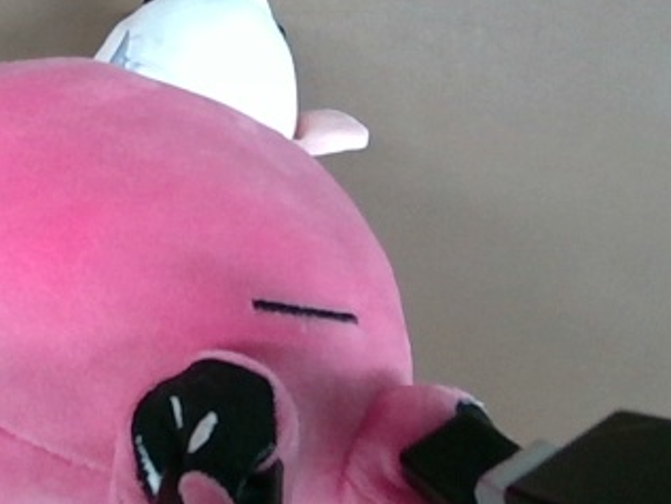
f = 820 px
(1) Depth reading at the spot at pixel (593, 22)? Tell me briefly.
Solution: It's roughly 59.6 cm from the lens.
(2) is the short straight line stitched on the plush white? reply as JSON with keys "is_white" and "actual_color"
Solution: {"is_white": false, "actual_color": "black"}
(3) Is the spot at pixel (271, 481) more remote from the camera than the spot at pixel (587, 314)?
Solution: No
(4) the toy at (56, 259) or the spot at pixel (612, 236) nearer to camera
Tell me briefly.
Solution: the toy at (56, 259)
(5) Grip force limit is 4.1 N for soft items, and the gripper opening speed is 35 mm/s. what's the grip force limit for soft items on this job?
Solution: The grip force limit for soft items is 4.1 N.
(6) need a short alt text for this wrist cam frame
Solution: Gripper close to plush toys
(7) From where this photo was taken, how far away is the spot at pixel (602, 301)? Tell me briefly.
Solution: 67.9 cm.
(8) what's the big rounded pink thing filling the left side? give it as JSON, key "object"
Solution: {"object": "plush toy"}
